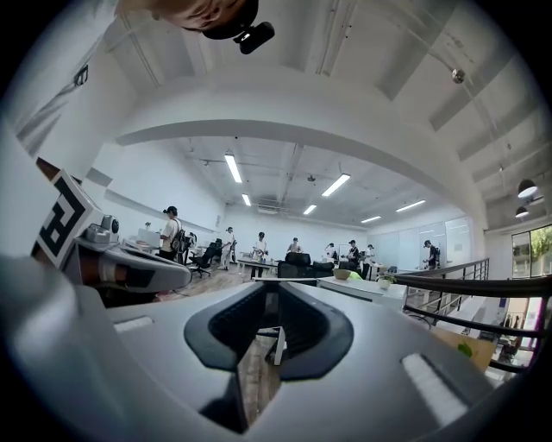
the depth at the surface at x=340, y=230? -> 215.7in
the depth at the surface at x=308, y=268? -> 64.3in
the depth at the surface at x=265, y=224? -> 218.1in
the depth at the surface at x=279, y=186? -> 184.3in
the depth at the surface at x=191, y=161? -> 129.8in
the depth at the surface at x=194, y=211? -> 154.1in
